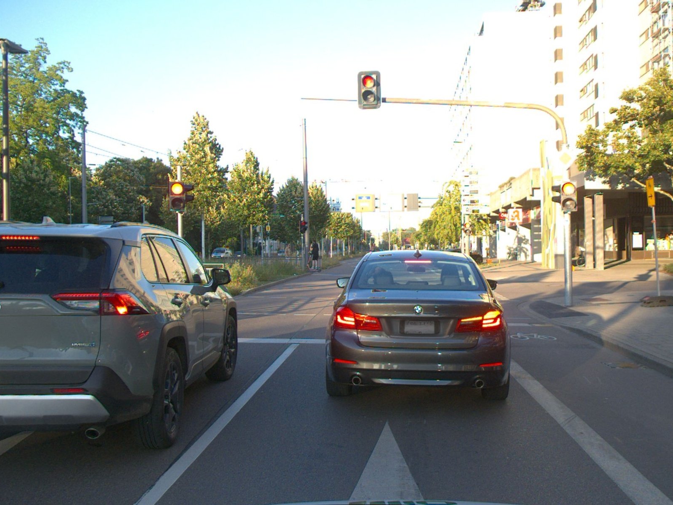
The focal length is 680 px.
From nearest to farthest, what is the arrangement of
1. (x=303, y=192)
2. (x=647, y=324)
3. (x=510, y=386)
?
(x=510, y=386) < (x=647, y=324) < (x=303, y=192)

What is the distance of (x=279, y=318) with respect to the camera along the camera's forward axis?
14.5 meters

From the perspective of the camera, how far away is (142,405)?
4.58 metres

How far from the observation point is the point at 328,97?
18578 millimetres

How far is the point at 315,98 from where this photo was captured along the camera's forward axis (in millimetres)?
18563

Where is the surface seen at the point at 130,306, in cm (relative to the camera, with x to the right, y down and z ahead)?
(-135, 34, 453)

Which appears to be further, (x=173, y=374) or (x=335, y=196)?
(x=335, y=196)

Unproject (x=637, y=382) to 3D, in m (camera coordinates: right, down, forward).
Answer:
(3.50, 1.44, 7.77)

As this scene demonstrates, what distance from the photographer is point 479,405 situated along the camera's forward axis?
6176 millimetres

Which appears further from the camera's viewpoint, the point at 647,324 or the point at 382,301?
the point at 647,324

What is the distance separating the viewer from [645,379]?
7961 mm

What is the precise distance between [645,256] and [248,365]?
4524 centimetres

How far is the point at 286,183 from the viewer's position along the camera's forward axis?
2120 inches

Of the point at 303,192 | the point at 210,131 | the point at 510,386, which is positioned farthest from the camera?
the point at 303,192

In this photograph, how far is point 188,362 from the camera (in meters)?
5.67

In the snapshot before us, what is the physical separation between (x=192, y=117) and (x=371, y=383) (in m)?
23.5

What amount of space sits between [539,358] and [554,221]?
34923 millimetres

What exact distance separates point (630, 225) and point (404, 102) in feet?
116

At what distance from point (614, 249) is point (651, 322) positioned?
42.4 meters

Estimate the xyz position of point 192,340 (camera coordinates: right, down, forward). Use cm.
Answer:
(-125, 73, 596)

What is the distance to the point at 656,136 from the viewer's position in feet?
112

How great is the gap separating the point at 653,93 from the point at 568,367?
2730cm

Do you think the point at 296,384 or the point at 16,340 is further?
the point at 296,384
